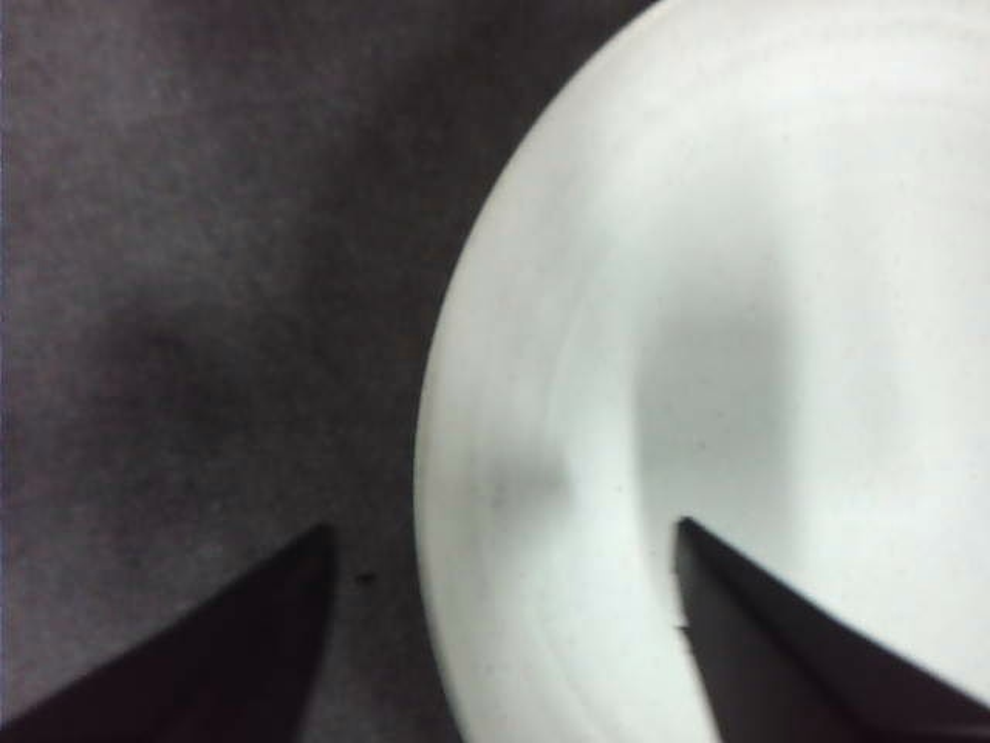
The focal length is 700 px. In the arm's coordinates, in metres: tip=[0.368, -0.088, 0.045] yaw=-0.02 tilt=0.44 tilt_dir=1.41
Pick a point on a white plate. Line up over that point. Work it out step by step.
White plate: at (774, 310)
Spot straight below the gripper: (509, 535)
Offset right in the picture ≈ 0.056 m
Offset up in the picture ≈ 0.044 m
Picture right, in the arm's axes = (cos(yaw), sin(yaw)) = (cos(-0.02), sin(-0.02)) = (1.000, -0.020)
Picture up, in the arm's axes = (-sin(yaw), cos(yaw)) = (0.020, 1.000)
Move = offset right × picture right + offset up × picture up = 0.056 × (1.000, -0.020) + 0.044 × (0.020, 1.000) = (0.057, 0.043) m
New position = tip + move = (0.368, -0.088) + (0.057, 0.043) = (0.425, -0.045) m
Length of the move = √(0.057² + 0.043²) = 0.071 m
Already lined up (within 0.02 m)? 0.071 ≥ 0.02, so no
